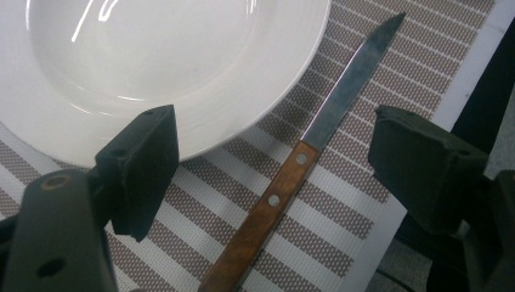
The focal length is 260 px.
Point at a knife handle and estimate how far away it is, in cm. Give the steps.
Position in the image: (220, 280)
Edges: (249, 213), (271, 229)
Apparent size = √((271 - 249)² + (229 - 213)²) = 27 px
Real size ≈ 1.4 cm
Distance = focal length × real size / apparent size = 260 × 1.4 / 27 = 13.5 cm
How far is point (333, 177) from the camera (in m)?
0.151
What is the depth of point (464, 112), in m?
0.155
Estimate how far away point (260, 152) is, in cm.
15.8
